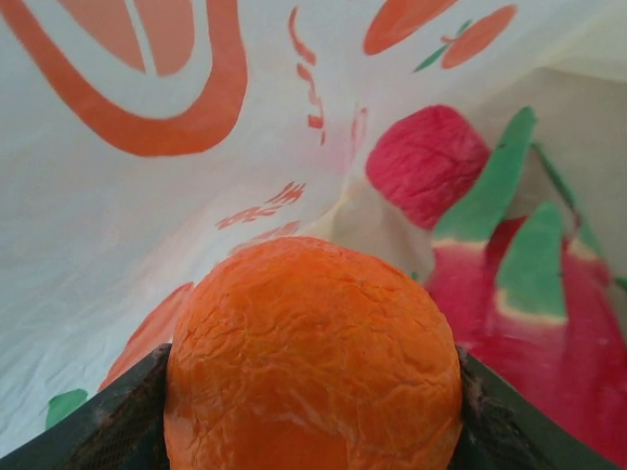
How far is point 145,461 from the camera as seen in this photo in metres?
0.08

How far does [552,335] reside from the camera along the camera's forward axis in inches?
5.78

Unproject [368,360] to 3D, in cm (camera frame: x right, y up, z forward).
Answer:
(1.0, -2.2, 7.5)

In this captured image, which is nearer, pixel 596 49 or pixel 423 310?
pixel 423 310

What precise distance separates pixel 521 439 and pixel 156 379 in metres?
0.07

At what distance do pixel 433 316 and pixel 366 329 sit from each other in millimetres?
18

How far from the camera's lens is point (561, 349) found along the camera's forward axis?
14.7cm

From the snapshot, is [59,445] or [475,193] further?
[475,193]

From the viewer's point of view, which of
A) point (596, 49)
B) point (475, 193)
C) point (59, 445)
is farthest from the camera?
point (596, 49)

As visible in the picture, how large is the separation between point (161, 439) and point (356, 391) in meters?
0.04

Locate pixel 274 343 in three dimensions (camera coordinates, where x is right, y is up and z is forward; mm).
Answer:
(-7, -19, 75)

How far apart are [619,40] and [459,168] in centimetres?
12.8

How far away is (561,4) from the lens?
0.27 meters

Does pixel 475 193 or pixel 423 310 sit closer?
pixel 423 310

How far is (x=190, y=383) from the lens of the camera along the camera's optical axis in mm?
79

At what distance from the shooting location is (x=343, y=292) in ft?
0.27

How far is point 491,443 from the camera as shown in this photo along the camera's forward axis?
0.07 meters

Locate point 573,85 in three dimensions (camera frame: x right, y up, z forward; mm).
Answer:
(155, 89, 253)

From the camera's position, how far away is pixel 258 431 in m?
0.07

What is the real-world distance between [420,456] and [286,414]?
2.5cm

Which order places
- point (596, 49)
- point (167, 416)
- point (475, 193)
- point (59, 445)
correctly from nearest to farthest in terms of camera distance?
point (59, 445)
point (167, 416)
point (475, 193)
point (596, 49)

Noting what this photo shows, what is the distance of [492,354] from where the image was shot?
15.1 centimetres

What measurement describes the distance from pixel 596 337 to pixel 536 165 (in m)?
0.13
